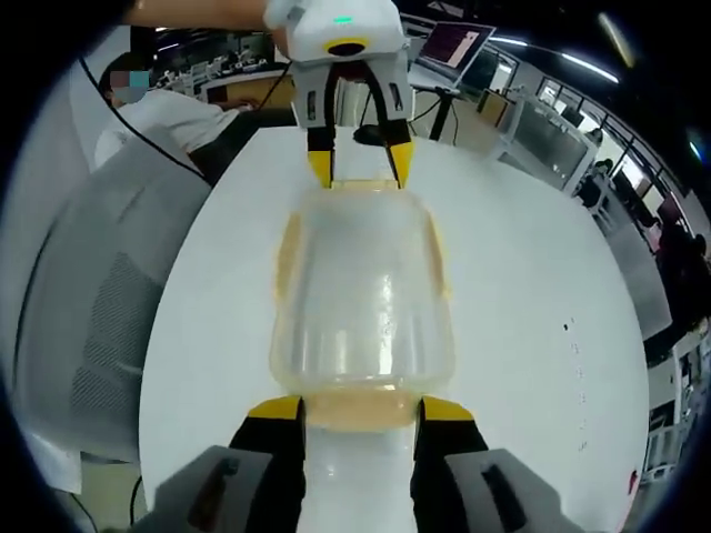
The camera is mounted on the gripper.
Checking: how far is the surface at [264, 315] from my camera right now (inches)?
The depth of the surface at [264, 315] is 9.1 inches.

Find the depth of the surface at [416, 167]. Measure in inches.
The distance from the camera to the surface at [416, 167] comes out to 16.2 inches.

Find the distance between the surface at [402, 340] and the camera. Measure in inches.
Measured from the camera, the surface at [402, 340] is 6.8 inches away.

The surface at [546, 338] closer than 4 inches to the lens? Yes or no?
No.

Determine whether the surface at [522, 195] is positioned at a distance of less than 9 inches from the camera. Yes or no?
No.

